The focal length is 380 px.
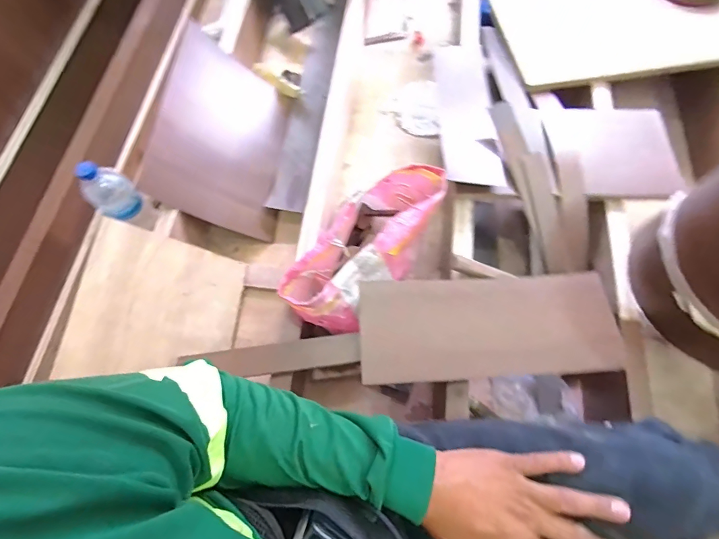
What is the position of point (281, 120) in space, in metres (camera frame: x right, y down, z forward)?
(-0.204, -0.389, 0.992)

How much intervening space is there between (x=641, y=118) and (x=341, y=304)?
70.7cm

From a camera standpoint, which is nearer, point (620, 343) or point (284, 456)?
point (284, 456)

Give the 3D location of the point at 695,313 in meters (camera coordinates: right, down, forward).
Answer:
(0.488, 0.064, 0.554)

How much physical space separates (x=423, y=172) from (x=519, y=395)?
0.473 meters

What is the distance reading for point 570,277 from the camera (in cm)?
68.4

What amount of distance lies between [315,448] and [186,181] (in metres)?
0.662

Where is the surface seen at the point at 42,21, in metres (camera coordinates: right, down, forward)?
(-1.105, -0.863, 1.324)

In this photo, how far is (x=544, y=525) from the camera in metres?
0.344

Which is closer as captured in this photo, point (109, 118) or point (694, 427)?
point (694, 427)

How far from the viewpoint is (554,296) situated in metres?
0.680

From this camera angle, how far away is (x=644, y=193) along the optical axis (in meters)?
0.707

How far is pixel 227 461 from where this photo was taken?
0.339 m

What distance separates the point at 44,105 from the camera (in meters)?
1.116

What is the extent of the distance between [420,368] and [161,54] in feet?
3.340

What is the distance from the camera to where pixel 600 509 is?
34.2 centimetres

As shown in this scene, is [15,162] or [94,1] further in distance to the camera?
[94,1]

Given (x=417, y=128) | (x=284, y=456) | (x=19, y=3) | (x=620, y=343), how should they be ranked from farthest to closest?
(x=19, y=3) → (x=417, y=128) → (x=620, y=343) → (x=284, y=456)

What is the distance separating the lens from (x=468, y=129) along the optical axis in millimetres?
791

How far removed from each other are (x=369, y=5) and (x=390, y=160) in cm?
55.8

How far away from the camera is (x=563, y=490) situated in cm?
35.1

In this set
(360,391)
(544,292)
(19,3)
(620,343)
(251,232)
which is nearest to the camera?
(620,343)

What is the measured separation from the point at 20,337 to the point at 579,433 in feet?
2.987
